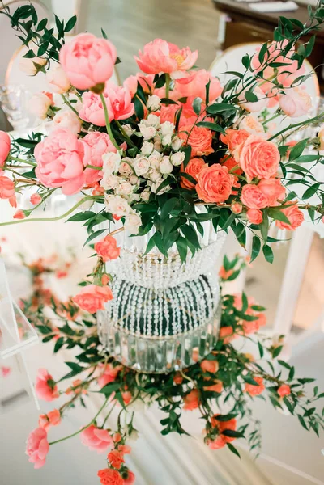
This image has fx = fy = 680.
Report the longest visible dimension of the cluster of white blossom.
about 0.165 metres
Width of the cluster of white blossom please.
about 0.105 metres
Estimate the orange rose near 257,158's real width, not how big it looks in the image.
about 0.064 metres
